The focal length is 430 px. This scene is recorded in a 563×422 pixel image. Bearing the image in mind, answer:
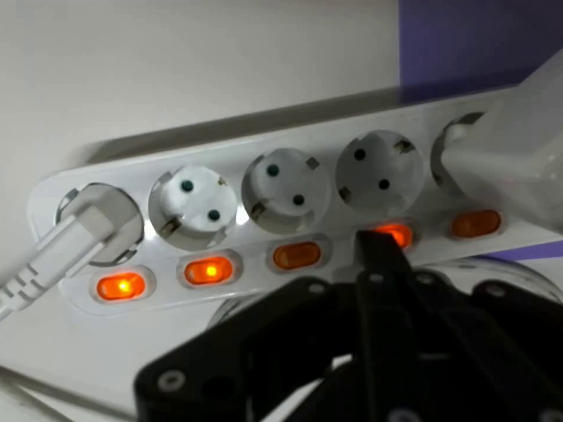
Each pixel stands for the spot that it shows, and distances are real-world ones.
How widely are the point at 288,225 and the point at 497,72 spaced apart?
13.2 centimetres

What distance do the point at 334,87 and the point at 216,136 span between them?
65 mm

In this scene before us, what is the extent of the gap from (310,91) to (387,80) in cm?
3.9

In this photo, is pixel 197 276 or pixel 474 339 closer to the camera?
pixel 474 339

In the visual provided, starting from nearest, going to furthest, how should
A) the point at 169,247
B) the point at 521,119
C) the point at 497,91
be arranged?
the point at 521,119
the point at 497,91
the point at 169,247

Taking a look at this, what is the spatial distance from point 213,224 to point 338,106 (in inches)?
3.43

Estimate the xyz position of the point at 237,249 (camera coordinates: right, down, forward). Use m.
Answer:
(-0.020, 0.018, 0.200)

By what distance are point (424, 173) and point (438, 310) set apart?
0.095 meters

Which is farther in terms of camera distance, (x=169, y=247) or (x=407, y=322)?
(x=169, y=247)

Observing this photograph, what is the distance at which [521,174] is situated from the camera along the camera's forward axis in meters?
0.119

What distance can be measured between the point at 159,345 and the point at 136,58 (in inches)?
6.19

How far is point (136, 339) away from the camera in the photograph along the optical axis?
0.250 m

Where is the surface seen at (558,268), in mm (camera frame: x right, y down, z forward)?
(157, 32, 237)

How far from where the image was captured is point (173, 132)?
0.733 feet

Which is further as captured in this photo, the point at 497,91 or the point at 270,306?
the point at 497,91

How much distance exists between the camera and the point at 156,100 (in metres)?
0.220

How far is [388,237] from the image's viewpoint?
0.158 metres

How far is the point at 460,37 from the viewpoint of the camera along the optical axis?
0.211 metres

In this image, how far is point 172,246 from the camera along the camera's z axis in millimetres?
197

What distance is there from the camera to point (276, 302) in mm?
113

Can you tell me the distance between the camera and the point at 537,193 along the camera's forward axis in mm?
117

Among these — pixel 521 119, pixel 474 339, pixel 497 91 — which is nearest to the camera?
pixel 474 339

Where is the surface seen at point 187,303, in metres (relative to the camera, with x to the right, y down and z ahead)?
(-0.045, 0.044, 0.208)
